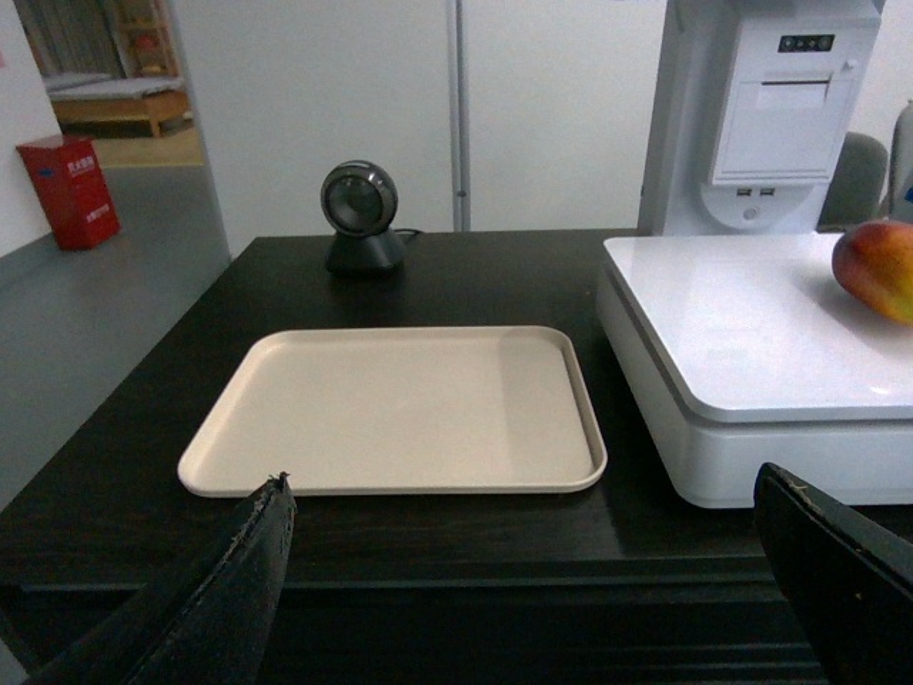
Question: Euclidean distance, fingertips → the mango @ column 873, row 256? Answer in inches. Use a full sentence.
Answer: From the fingertips, the distance to the mango @ column 873, row 256 comes to 16.2 inches.

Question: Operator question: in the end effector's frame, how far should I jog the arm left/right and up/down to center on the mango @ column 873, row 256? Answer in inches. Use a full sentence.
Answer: Move the gripper 10.8 inches to the right and 2.8 inches down.

